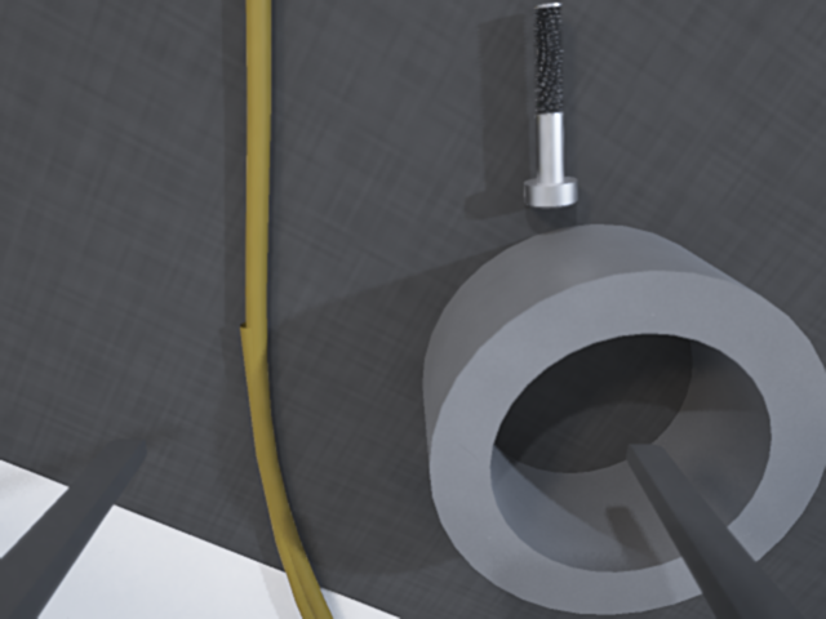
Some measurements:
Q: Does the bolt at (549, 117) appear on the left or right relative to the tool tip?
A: Right
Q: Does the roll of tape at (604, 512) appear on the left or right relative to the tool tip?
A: Right
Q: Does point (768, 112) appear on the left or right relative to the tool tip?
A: Right
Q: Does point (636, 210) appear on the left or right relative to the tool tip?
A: Right
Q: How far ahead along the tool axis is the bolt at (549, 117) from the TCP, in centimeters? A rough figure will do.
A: 7 centimeters
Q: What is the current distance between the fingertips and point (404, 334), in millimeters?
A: 82 millimeters
